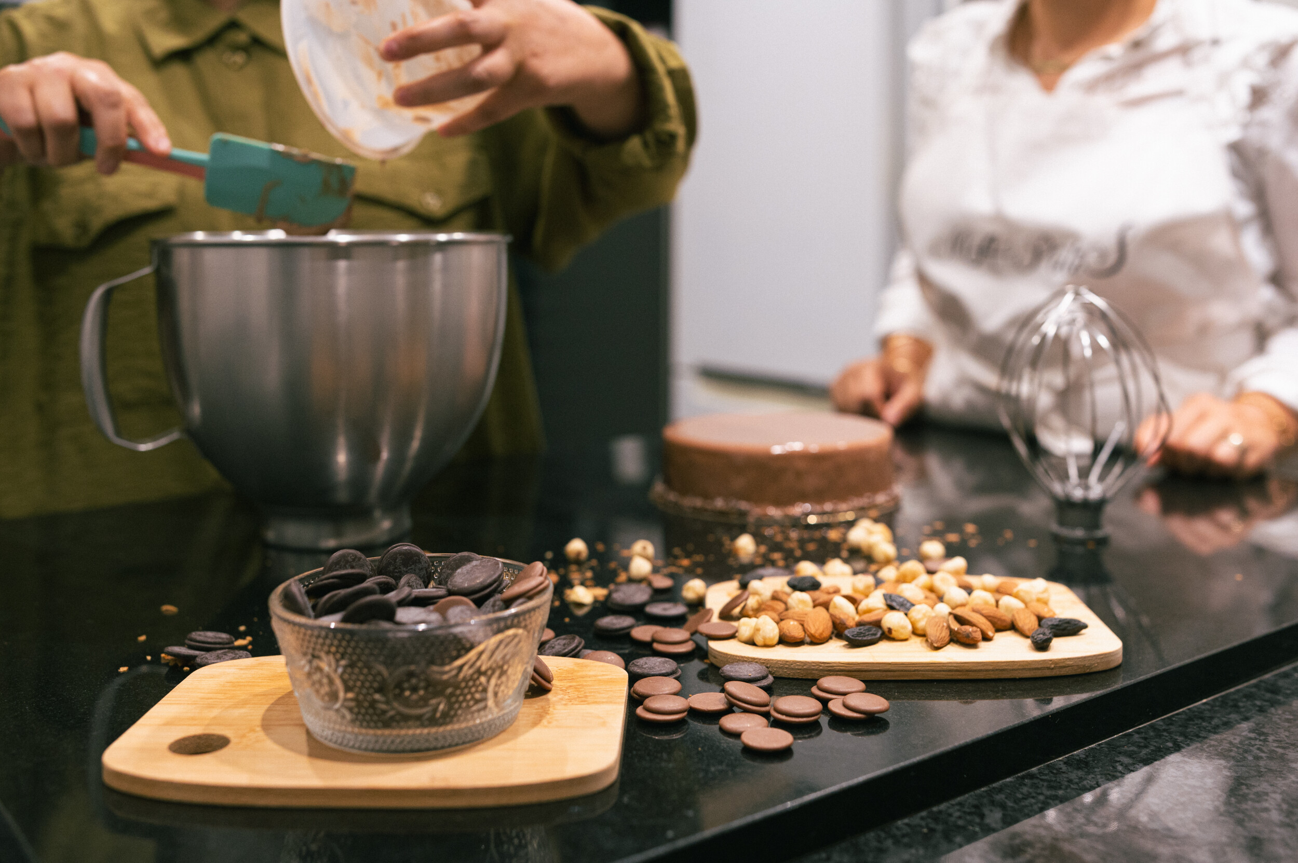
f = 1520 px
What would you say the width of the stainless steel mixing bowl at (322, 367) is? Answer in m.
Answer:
0.243
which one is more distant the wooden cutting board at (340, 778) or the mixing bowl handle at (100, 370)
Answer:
mixing bowl handle
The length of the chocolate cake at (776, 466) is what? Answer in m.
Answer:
0.158
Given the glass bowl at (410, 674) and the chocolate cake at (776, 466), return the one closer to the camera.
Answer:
glass bowl
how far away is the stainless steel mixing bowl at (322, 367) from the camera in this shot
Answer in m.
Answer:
0.879
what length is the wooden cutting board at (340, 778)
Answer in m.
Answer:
0.223
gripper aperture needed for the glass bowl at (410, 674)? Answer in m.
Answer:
0.103
